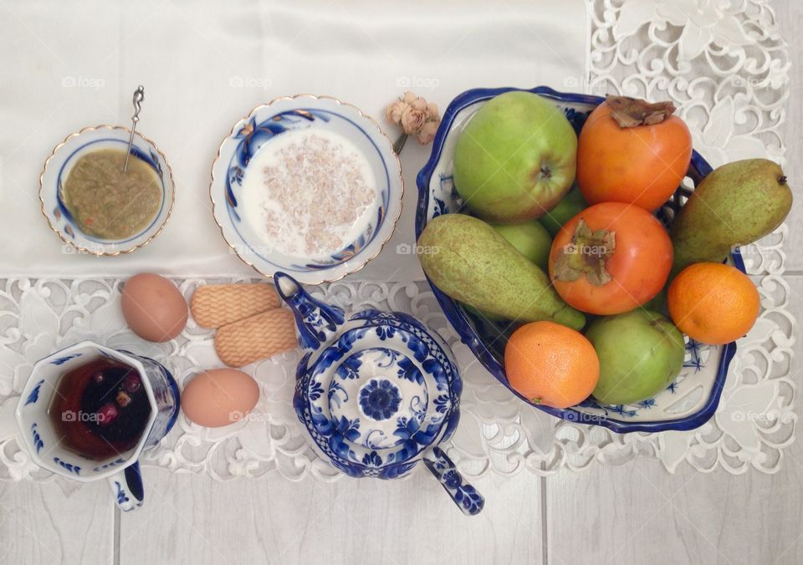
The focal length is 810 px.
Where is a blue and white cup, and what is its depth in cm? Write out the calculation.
Position in the image: (78, 463)
Edge pixels: (21, 396), (160, 440)
Size in the image = sqrt((160 - 21)**2 + (440 - 396)**2) = 146 px
True size ~ 10.0 cm
Depth = focal length * true size / size in the image = 810 * 10.0 / 146 = 55.5 cm
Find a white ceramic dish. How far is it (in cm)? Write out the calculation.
Position in the image: (268, 131)
Edge pixels: (212, 170), (401, 200)
Size in the image = sqrt((401 - 212)**2 + (200 - 170)**2) = 191 px
True size ~ 14.4 cm
Depth = focal length * true size / size in the image = 810 * 14.4 / 191 = 61.1 cm
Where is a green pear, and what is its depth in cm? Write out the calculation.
Position in the image: (488, 272)
Edge pixels: (421, 232), (582, 326)
Size in the image = sqrt((582 - 421)**2 + (326 - 232)**2) = 186 px
True size ~ 11.7 cm
Depth = focal length * true size / size in the image = 810 * 11.7 / 186 = 51.0 cm
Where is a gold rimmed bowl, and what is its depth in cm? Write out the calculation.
Position in the image: (69, 160)
Edge pixels: (39, 199), (171, 174)
Size in the image = sqrt((171 - 39)**2 + (199 - 174)**2) = 134 px
True size ~ 10.1 cm
Depth = focal length * true size / size in the image = 810 * 10.1 / 134 = 61.1 cm
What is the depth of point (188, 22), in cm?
63.5
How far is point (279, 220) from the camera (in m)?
0.616
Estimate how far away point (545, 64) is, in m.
0.638
